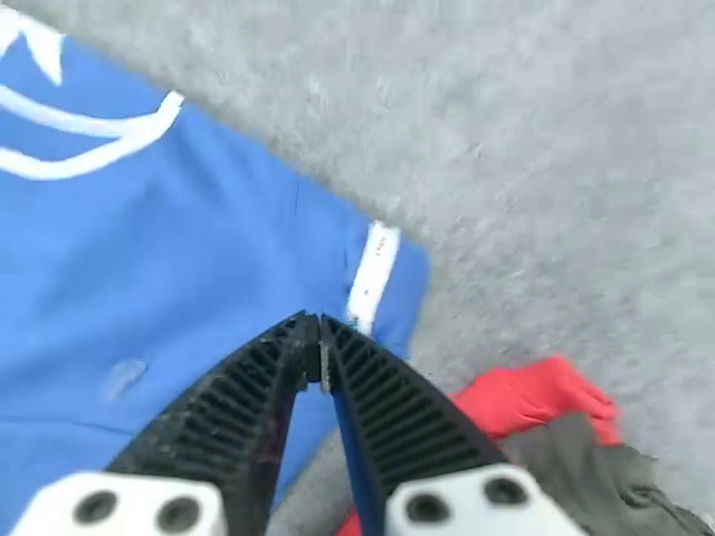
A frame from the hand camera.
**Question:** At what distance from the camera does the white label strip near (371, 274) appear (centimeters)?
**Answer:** 21.1 centimeters

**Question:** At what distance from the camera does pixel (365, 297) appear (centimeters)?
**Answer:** 21.3 centimeters

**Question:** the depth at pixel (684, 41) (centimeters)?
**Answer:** 23.3 centimeters

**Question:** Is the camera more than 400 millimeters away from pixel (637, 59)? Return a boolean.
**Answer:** false

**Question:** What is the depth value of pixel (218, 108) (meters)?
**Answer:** 0.192 meters

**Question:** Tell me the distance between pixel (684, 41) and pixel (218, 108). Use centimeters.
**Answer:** 21.2 centimeters

